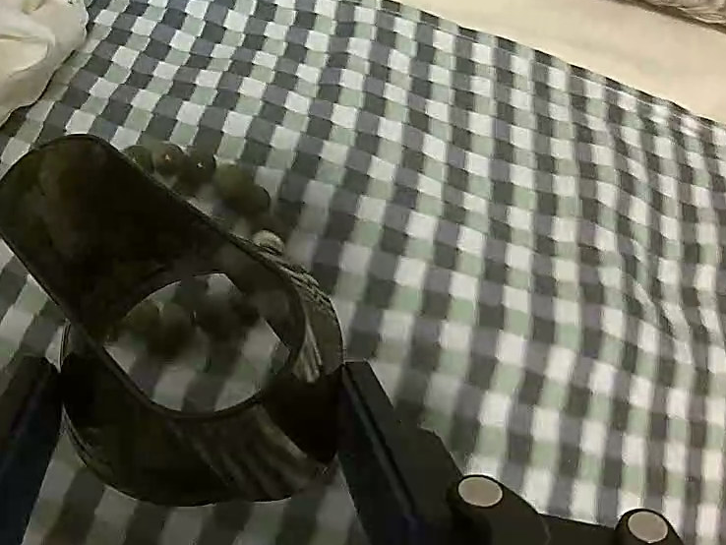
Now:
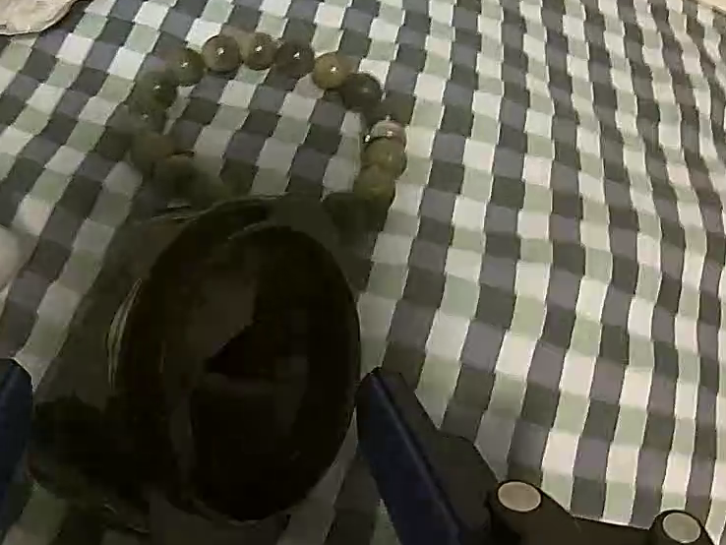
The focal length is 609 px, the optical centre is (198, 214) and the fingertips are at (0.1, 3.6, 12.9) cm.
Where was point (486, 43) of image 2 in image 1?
[384, 146]
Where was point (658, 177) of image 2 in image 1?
[543, 273]
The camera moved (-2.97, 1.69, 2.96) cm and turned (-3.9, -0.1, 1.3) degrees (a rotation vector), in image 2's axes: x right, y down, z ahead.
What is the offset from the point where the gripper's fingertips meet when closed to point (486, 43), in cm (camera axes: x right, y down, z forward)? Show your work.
In image 1: (384, 146)
Lens distortion: too large to triangulate
Depth ≈ 18.5 cm
Right of the camera ≈ 9.8 cm
Down from the camera ≈ -5.8 cm
From the fingertips = (right, down, depth) - fingertips = (9.8, -5.8, 18.5) - (0.1, 3.6, 12.9) = (9.7, -9.4, 5.6) cm
If I closed now, would that point be between the fingertips? no
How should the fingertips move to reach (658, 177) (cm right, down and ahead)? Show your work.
In image 1: (543, 273)
Lens distortion: too large to triangulate
Depth ≈ 15.4 cm
Right of the camera ≈ 14.8 cm
Down from the camera ≈ -1.2 cm
From the fingertips = (right, down, depth) - fingertips = (14.8, -1.2, 15.4) - (0.1, 3.6, 12.9) = (14.7, -4.8, 2.5) cm
If I closed now, would that point be between the fingertips? no
